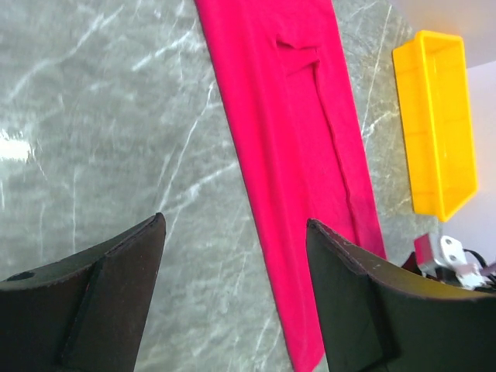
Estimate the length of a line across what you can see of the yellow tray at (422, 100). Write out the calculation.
Physical span ≈ 36.7 cm
Edges: (426, 31), (447, 220)
Span in the image = √((447 - 426)² + (220 - 31)²) = 190 px
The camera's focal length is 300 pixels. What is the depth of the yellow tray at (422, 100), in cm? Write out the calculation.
Depth = focal length × physical span / span in the image = 300 × 36.7 / 190 = 57.9 cm
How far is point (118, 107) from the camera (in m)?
0.273
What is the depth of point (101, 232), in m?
0.262
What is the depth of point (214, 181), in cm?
33.6
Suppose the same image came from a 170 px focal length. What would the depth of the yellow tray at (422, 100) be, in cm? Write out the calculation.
Depth = focal length × physical span / span in the image = 170 × 36.7 / 190 = 32.8 cm
